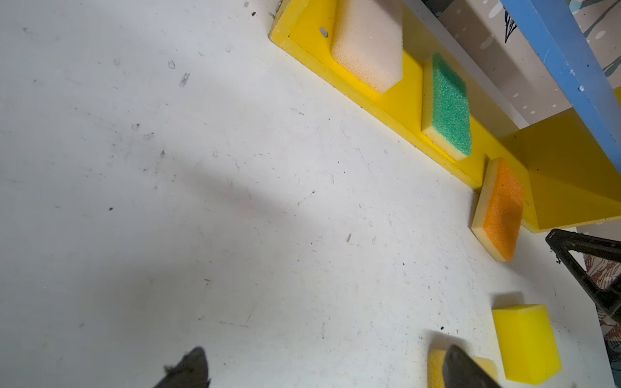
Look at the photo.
what depth is the point at 30,254 at
I need it in centimetres. Reply in plain English.
Answer:
The depth is 12.4 cm.
Which sits further from the lens, the point at 489,122 or the point at 454,157? Reply in plain English.
Answer:
The point at 489,122 is farther.
Looking at this photo, is the point at 122,355 or the point at 83,61 farther from where the picture was taken? Reply in plain English.
Answer:
The point at 83,61, I'd say.
Compute the depth of the point at 93,143 in camera coordinates. I need it in centimetres. Reply in plain English.
Answer:
I'd say 14.8 cm.
Estimate how far from the lens the point at 127,366 is. I need it in centimetres. Reply in plain English.
Answer:
Depth: 12.9 cm.
